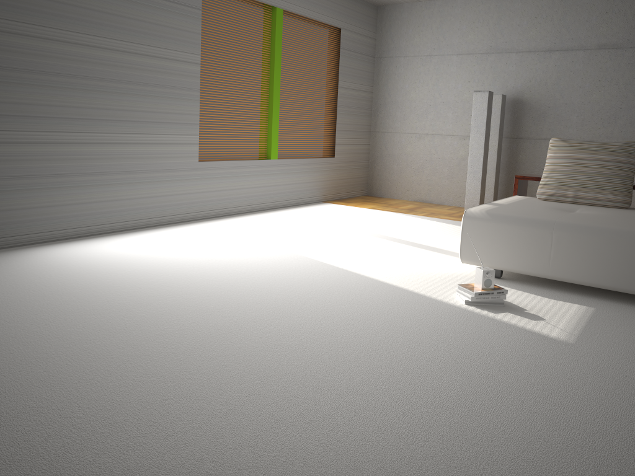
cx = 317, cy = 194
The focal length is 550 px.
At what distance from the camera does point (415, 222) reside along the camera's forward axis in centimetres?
680

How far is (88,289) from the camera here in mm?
3522

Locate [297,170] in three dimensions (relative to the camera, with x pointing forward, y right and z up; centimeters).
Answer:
(766, -28, 34)

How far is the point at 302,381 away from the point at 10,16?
12.4ft

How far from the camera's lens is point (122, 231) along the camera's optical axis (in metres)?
5.40

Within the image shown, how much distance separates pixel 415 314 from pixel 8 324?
2.27 meters

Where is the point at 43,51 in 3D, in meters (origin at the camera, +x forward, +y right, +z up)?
(4.57, -2.28, 1.19)

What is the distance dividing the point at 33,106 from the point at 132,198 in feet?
4.23

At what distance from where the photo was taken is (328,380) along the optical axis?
7.90 ft

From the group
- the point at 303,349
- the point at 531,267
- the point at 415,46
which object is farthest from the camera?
the point at 415,46

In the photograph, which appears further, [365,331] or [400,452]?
[365,331]

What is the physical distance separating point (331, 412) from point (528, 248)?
2.47 m

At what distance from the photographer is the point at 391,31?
890 centimetres

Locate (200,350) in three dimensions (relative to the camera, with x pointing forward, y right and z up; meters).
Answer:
(2.66, -0.57, -0.76)

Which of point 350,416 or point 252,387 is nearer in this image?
point 350,416

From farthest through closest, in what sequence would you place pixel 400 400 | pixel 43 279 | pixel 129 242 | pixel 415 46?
pixel 415 46 → pixel 129 242 → pixel 43 279 → pixel 400 400

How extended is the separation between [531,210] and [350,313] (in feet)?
6.58

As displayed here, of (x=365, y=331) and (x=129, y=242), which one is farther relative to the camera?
(x=129, y=242)

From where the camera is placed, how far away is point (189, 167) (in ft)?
19.8

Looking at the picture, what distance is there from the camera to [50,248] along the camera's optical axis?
456cm

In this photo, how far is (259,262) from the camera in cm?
443

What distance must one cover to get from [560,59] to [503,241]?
4.45 meters

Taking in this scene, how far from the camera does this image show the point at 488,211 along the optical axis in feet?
14.1
